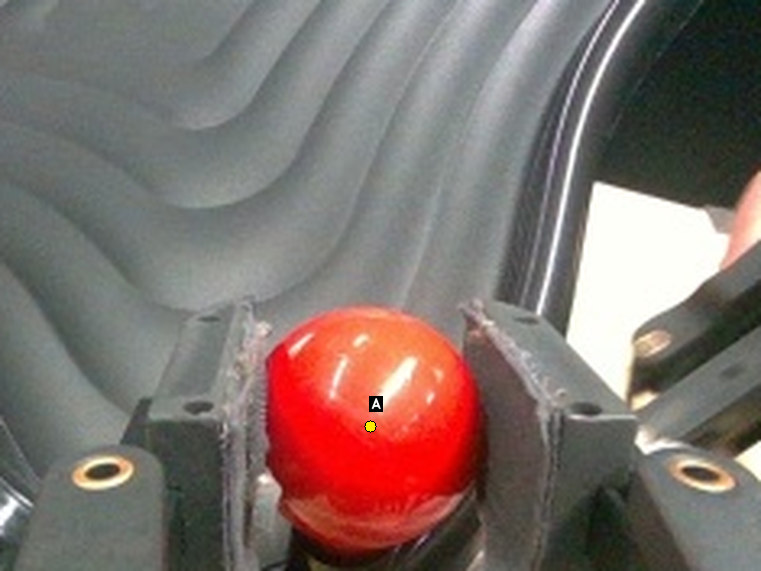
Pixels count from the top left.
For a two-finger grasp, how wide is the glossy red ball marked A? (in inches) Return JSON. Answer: {"answer_in": 1.1}
